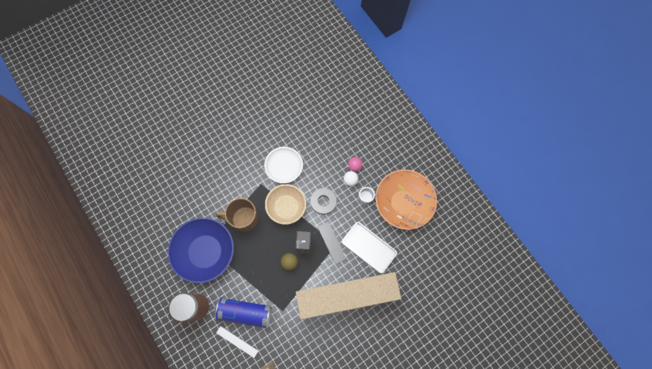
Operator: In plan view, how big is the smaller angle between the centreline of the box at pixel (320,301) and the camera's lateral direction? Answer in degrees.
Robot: 11°.
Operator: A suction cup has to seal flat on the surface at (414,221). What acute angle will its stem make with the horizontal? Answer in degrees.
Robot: 48°.
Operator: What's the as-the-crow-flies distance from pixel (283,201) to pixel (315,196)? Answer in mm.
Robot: 88 millimetres.
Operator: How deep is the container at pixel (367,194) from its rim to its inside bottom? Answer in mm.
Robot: 29 millimetres.
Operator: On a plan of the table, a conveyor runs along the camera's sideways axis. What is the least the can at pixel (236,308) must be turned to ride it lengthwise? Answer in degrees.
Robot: 9°.
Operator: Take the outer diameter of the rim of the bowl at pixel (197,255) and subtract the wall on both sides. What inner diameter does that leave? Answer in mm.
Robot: 156 millimetres.
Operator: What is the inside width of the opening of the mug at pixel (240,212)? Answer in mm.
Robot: 71 millimetres.
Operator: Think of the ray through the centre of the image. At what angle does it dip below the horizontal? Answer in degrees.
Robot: 74°.
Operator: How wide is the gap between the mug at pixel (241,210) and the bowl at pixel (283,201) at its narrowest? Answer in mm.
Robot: 24 millimetres.
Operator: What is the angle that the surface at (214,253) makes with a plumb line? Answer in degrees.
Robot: 90°.
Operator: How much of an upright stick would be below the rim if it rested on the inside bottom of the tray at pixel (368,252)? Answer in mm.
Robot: 17 millimetres.
